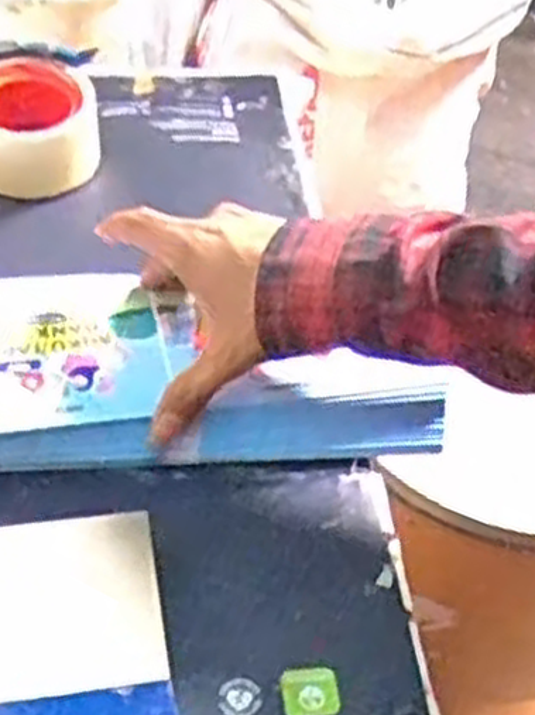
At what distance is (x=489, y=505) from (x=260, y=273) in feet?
1.357

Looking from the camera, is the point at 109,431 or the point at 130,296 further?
the point at 130,296

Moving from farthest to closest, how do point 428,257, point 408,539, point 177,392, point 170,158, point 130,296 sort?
point 408,539 → point 170,158 → point 130,296 → point 177,392 → point 428,257

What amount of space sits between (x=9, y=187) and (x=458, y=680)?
2.133ft

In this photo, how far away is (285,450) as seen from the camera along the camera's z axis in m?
0.564

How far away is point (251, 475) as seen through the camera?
0.563 m

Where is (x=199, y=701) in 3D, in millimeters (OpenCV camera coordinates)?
(-31, 156, 470)

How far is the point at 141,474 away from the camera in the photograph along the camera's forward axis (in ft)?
1.845

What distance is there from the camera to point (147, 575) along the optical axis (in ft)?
1.610

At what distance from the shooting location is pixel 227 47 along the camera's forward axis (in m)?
1.479

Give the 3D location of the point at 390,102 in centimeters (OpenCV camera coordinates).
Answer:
(16.6, -33.8, 144.1)

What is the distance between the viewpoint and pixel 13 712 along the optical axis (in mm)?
440

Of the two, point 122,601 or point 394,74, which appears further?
point 394,74

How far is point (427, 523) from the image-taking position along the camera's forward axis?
0.865m

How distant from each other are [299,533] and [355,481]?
0.046m

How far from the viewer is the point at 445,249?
1.506ft

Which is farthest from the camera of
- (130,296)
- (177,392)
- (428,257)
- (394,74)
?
(394,74)

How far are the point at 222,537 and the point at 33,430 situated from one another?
0.358 ft

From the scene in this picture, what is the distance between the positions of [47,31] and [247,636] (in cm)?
73.0

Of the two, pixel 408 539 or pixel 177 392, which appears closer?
pixel 177 392

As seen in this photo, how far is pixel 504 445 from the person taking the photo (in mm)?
815

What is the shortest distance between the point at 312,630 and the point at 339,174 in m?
1.105

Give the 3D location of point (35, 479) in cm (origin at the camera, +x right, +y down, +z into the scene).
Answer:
(-12.1, 6.5, 55.7)
